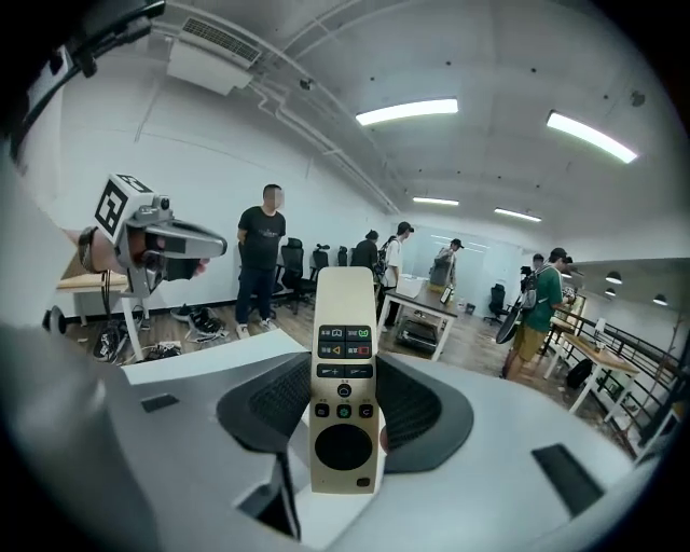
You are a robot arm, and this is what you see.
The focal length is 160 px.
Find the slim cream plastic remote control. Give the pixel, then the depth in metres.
(x=346, y=387), 0.09 metres
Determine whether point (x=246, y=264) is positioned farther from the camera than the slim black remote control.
I can't tell, because I don't see any slim black remote control.
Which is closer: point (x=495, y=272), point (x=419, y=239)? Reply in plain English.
Point (x=495, y=272) is nearer the lens.
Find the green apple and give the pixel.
No green apple in view, so I can't say.
